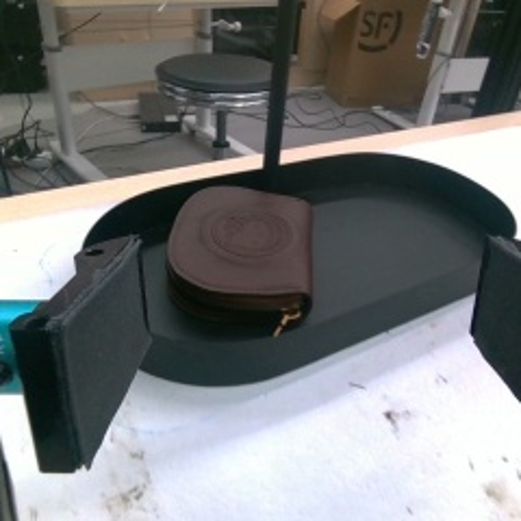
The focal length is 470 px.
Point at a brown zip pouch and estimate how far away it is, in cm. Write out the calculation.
Pixel: (239, 244)
Opposite edges: (168, 260), (311, 260)
Apparent size = 311 - 168 = 143 px
True size ≈ 8.4 cm
Depth = focal length · true size / apparent size = 470 · 8.4 / 143 = 27.6 cm
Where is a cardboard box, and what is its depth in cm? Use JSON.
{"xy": [376, 70], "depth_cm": 241.7}
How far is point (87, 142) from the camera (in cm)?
196.6
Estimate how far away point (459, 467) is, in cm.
20.4
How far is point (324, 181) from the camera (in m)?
0.390
